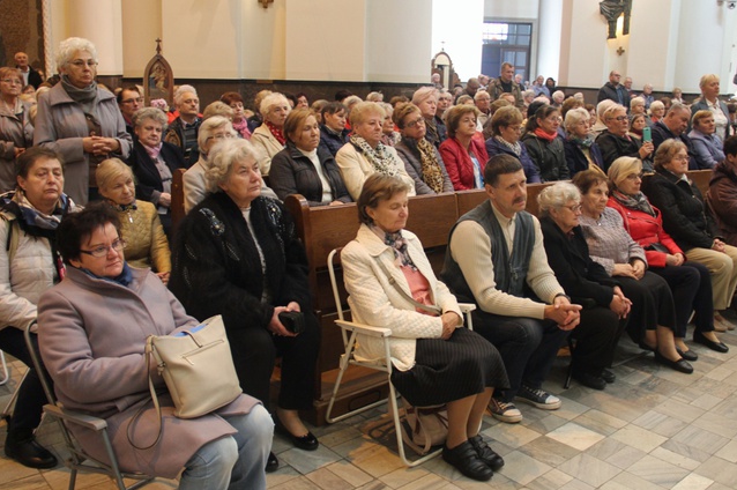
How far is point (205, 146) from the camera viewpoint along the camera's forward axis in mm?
4167

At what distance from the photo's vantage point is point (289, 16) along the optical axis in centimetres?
1004

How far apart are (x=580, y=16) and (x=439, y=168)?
1161 centimetres

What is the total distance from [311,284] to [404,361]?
0.76m

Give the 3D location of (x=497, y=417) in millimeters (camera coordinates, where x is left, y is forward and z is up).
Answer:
(-690, 3850, -925)

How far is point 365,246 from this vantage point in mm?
3408

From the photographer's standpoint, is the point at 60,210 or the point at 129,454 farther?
the point at 60,210

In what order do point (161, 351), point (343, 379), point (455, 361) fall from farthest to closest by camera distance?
1. point (343, 379)
2. point (455, 361)
3. point (161, 351)

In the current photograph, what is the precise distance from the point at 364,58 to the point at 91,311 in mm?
7820

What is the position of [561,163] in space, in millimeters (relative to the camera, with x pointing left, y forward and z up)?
(-1655, 6153, 696)

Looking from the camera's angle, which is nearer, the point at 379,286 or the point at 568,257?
the point at 379,286

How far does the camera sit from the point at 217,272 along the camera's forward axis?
10.5ft

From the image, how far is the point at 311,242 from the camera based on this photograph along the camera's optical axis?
12.2ft

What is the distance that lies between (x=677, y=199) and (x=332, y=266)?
121 inches

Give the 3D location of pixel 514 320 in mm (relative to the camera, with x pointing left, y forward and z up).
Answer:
(-762, 3750, -395)

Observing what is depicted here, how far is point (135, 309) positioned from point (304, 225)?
48.9 inches

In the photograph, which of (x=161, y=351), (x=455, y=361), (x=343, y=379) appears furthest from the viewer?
(x=343, y=379)

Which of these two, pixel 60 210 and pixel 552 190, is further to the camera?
pixel 552 190

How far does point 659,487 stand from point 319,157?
8.88 ft

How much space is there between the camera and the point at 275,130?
5304mm

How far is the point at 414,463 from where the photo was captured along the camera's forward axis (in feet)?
10.9

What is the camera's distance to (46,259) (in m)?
3.32

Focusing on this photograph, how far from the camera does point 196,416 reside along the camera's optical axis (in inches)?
96.1
